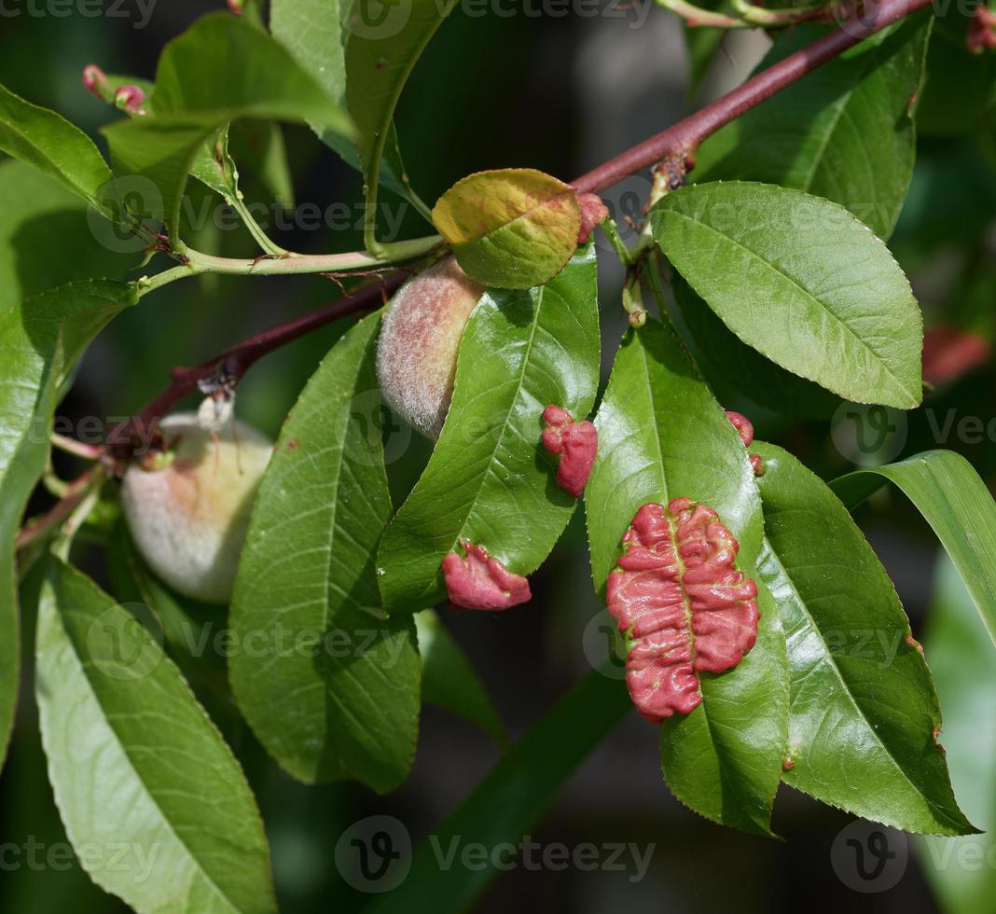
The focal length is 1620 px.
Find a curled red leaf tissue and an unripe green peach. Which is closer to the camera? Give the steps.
Curled red leaf tissue: at (680, 605), depth ≈ 27.9 cm
Unripe green peach: at (195, 504), depth ≈ 35.0 cm
Depths: 27.9 < 35.0
Answer: curled red leaf tissue
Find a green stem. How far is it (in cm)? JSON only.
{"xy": [290, 262], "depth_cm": 29.6}
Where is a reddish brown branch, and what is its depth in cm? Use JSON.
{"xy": [242, 360], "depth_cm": 33.2}
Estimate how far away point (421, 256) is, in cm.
30.7
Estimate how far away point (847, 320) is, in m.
0.275
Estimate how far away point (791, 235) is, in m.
0.279
